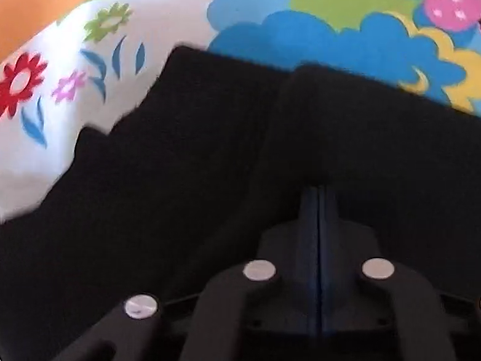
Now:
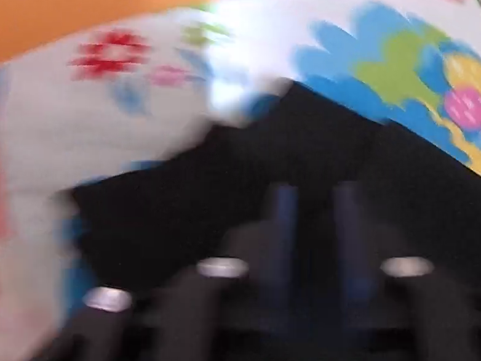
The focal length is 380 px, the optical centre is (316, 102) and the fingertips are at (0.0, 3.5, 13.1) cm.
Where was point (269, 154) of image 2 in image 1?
[148, 150]
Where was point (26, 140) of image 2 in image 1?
out of view
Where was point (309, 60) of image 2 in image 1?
[233, 7]
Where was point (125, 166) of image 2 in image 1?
[22, 205]
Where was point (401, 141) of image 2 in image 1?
[318, 90]
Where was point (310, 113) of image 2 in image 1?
[195, 84]
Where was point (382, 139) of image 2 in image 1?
[288, 96]
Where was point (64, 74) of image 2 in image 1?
out of view
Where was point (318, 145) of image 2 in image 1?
[204, 129]
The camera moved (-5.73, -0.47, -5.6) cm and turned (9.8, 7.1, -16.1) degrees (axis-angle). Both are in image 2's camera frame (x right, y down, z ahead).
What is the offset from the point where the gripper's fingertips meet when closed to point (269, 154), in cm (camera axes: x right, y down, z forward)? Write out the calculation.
Same point in image 1: (148, 150)
Lens distortion: large, but it has little effect on this depth
Corrected for the turn = (148, 150) rotated by (-9.8, -7.1, 16.1) degrees = (66, 162)
Shift in x = 66 - 269 = -203 px
Pixels from centre = 66 - 316 = -250 px
Depth = (focal length * move right - pixels from centre * move ahead) / shift = (380 * (-5.73) - (-250) * (-5.6)) / (-203) = (-2177.4 - 1400) / (-203) = -3577.4 / (-203) = 17.6 cm
Right of the camera = (x - centre x) * depth / focal length = (269 - 316) * 17.6 / 380 = -2.2 cm
Down from the camera = (y - centre y) * depth / focal length = (154 - 102) * 17.6 / 380 = 2.4 cm
From the fingertips = (right, down, depth) - fingertips = (-2.2, 2.4, 17.6) - (0.0, 3.5, 13.1) = (-2.2, -1.1, 4.5) cm
Between the fingers? no
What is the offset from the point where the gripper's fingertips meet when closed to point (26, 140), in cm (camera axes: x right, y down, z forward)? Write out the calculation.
Same point in image 1: out of view, so can't triangulate
Depth by eye ≈ 15.2 cm
Right of the camera ≈ -14.8 cm
Down from the camera ≈ 2.0 cm
From the fingertips = (right, down, depth) - fingertips = (-14.8, 2.0, 15.2) - (0.0, 3.5, 13.1) = (-14.8, -1.5, 2.1) cm
Between the fingers? no
